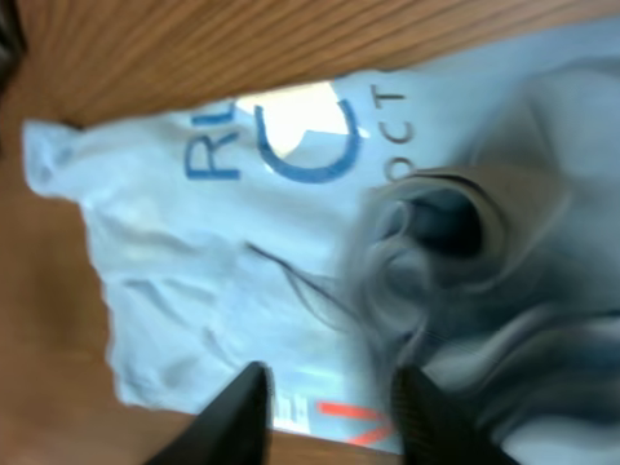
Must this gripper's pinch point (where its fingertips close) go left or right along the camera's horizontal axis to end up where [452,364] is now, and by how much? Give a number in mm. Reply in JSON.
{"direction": "right", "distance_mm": 58}

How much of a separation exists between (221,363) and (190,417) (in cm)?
8.8

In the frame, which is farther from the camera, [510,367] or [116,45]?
[116,45]

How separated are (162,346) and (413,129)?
26.0 centimetres

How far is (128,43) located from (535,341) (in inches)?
11.03

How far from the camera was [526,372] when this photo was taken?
169 millimetres

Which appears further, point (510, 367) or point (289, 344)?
point (289, 344)

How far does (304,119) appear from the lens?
20.6cm

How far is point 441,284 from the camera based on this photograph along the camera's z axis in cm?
17.8

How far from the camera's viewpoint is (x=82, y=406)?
0.455m

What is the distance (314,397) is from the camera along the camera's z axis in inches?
10.63

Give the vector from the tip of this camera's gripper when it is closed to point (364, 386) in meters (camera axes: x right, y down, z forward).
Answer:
(0.028, 0.057, 0.153)

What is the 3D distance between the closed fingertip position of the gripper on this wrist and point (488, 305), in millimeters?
108

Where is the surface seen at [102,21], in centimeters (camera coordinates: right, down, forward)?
(-13.2, -13.5, 27.1)

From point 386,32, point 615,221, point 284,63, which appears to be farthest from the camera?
point 284,63

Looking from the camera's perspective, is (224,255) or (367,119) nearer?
(367,119)

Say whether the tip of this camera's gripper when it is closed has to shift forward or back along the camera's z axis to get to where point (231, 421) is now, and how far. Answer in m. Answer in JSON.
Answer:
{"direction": "back", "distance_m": 0.029}

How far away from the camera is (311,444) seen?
0.946 ft

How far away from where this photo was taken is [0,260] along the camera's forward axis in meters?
0.447

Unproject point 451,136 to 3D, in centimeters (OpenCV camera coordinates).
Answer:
(6.3, -4.3, 18.2)

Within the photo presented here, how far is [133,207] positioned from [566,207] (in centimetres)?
25.2

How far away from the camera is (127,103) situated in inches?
11.11

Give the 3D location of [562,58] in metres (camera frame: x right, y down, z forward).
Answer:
(0.096, -0.066, 0.153)

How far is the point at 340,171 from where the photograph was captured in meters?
0.208

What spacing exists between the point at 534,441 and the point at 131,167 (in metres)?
0.256

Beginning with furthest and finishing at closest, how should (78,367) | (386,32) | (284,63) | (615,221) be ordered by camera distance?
1. (78,367)
2. (284,63)
3. (386,32)
4. (615,221)

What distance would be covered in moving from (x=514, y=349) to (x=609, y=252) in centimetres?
5.3
